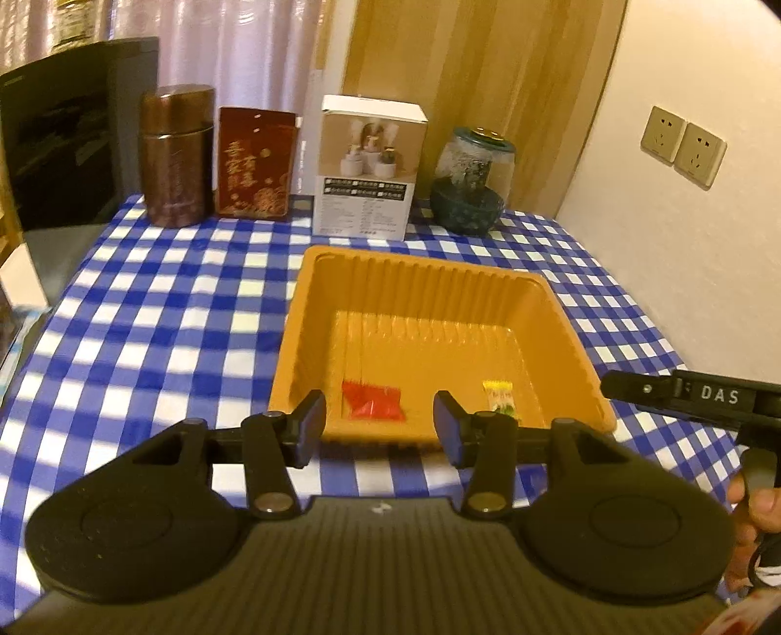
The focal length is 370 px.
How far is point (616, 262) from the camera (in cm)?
58.6
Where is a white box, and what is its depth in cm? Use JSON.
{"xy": [369, 169], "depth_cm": 44.8}
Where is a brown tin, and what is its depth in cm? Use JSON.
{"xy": [178, 157], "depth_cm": 39.6}
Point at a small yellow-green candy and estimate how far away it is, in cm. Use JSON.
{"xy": [499, 397], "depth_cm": 32.4}
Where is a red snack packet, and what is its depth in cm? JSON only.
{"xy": [374, 401], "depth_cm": 29.9}
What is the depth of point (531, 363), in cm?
37.1
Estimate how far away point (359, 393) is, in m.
0.304
